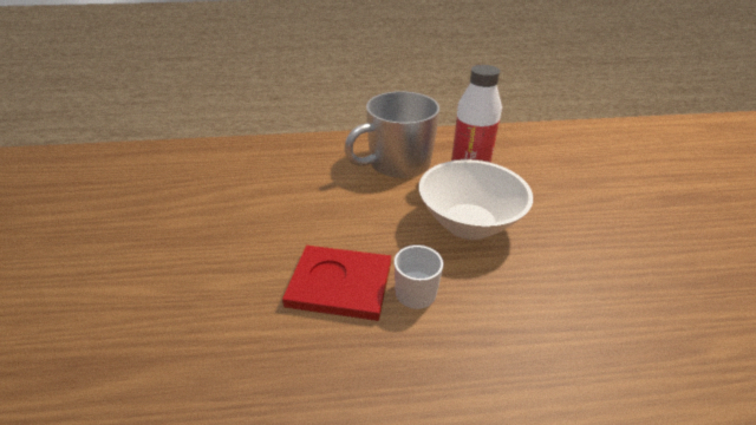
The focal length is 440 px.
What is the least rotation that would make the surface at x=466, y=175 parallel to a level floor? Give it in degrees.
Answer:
59
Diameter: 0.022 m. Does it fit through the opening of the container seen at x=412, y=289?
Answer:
yep
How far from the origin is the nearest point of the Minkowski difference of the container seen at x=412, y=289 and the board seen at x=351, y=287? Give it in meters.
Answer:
0.008
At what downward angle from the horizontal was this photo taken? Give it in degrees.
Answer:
39
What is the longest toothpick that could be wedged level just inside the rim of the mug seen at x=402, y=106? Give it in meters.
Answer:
0.082
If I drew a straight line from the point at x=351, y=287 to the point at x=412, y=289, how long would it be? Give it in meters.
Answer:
0.056
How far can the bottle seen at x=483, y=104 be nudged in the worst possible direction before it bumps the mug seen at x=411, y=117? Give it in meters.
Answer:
0.022
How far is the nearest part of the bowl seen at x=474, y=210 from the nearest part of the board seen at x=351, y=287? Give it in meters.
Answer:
0.057
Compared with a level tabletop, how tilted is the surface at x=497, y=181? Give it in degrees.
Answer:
59
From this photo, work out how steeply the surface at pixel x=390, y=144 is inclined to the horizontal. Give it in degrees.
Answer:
87
